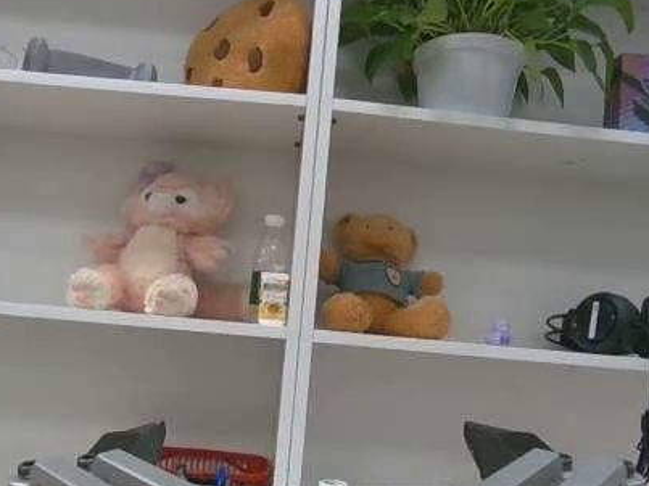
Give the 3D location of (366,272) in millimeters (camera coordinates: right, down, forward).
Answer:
(68, 51, 1048)

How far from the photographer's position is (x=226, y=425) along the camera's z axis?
1.100 m

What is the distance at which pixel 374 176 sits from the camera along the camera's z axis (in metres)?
1.194

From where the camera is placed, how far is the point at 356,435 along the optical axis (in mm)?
1127

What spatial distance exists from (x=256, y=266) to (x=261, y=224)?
0.163 metres

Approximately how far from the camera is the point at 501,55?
100.3cm

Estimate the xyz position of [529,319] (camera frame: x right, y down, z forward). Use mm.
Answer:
(381, 144, 1191)

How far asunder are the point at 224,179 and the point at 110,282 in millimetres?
315

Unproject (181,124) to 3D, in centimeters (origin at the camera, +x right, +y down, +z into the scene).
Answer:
(-24.0, -19.7, 105.8)

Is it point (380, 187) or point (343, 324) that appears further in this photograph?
point (380, 187)

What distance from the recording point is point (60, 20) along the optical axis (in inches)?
46.00

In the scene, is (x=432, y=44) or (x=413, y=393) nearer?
(x=432, y=44)

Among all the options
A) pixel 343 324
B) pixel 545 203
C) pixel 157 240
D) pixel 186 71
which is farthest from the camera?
pixel 545 203

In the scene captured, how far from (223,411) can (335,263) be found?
1.104 feet

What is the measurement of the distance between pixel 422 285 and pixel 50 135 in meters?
0.721

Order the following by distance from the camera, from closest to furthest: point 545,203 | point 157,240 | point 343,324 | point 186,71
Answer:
point 343,324, point 157,240, point 186,71, point 545,203

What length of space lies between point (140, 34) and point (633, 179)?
37.32 inches

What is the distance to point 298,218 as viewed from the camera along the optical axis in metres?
0.923

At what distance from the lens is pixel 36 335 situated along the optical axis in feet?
3.560

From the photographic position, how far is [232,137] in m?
1.112

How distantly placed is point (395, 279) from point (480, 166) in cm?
28.8

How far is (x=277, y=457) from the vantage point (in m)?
0.872

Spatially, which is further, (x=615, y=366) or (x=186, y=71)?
(x=186, y=71)
